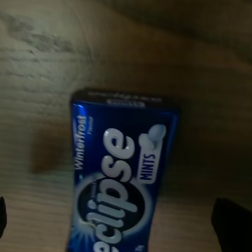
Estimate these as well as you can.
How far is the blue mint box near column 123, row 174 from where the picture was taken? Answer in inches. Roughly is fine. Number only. 3
